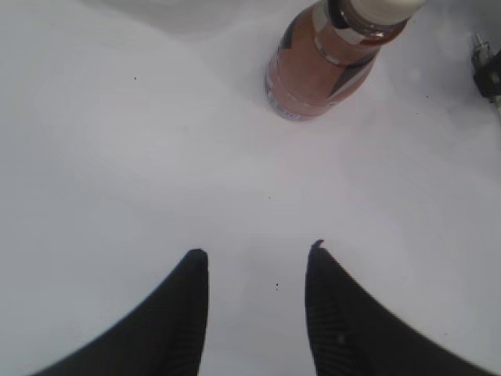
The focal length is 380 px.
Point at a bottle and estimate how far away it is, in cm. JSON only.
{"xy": [322, 60], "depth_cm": 20.1}
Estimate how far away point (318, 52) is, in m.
0.199
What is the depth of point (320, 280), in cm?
9.9
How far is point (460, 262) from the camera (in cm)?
31.6
